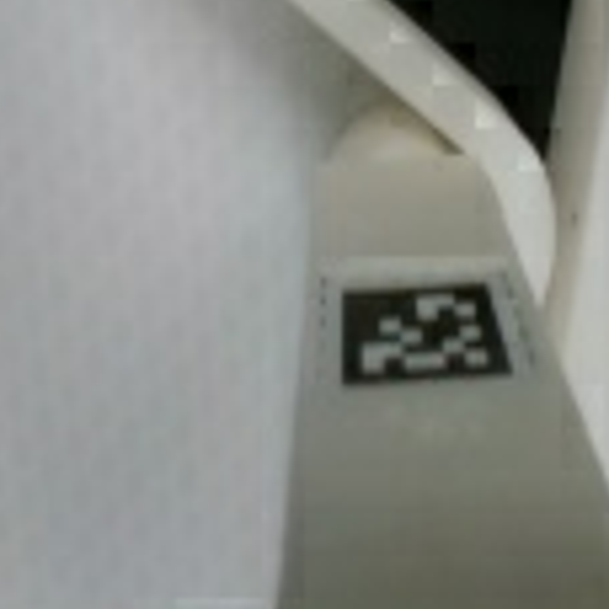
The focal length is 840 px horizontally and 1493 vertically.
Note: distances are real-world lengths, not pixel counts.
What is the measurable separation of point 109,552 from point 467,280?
11.6cm

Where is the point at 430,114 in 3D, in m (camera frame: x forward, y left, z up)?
(0.143, -0.022, 0.018)

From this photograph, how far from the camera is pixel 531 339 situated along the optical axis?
9.6 cm

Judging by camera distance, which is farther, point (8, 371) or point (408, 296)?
point (8, 371)

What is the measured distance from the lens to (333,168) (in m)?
0.138

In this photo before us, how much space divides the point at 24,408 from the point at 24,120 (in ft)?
0.118

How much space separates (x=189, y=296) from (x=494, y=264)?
0.094 m

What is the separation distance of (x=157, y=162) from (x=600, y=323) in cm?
9.4

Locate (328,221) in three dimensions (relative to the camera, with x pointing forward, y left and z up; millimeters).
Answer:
(122, -3, 7)

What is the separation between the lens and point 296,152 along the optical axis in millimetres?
183

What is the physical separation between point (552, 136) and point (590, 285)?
2.8cm

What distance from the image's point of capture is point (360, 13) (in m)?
0.152

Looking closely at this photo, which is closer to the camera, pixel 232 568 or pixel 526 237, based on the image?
pixel 526 237

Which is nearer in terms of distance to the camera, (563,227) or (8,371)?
(563,227)

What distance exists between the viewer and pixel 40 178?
185 mm

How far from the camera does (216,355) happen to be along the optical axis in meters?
0.190

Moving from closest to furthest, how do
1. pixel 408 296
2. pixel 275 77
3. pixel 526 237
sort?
pixel 408 296
pixel 526 237
pixel 275 77

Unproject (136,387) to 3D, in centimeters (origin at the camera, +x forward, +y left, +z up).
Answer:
(19.2, 3.7, -1.0)

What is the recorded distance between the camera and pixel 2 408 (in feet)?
0.635

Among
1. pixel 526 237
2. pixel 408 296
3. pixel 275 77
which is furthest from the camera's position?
pixel 275 77

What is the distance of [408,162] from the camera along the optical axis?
0.139 metres

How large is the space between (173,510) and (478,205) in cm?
9.9

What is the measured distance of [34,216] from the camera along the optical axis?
0.186 m
